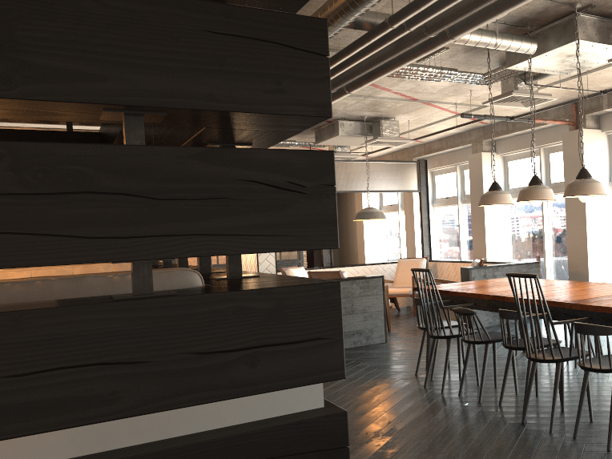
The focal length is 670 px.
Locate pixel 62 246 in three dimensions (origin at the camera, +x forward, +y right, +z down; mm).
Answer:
(1870, -536, 41)

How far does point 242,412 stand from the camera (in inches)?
79.7

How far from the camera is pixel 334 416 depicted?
204cm

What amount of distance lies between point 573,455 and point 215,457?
2.42m

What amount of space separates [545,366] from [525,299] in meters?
1.47

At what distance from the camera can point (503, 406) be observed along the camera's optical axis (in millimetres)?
4776

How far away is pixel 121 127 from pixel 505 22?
9.91ft

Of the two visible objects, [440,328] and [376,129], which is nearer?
[440,328]

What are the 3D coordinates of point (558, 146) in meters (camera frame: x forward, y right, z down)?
(9.95, 3.81, -1.34)

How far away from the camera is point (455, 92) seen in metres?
8.46

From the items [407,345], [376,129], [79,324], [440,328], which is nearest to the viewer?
[79,324]

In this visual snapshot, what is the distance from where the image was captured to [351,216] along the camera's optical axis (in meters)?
18.3

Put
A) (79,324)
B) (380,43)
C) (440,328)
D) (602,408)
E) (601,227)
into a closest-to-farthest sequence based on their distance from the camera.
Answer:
(79,324), (602,408), (380,43), (440,328), (601,227)

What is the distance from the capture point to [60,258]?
1.87 m

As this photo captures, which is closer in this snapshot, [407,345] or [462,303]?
[462,303]

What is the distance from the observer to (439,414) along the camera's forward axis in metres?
4.81

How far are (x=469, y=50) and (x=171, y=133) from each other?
169 inches

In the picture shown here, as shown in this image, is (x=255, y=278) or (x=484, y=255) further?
(x=484, y=255)

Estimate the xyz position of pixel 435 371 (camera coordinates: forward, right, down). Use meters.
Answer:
(6.32, 1.17, 1.35)

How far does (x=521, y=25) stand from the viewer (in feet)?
18.3

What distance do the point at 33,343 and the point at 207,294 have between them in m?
0.38

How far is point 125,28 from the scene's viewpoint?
1920 mm

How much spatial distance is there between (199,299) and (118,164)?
39 cm
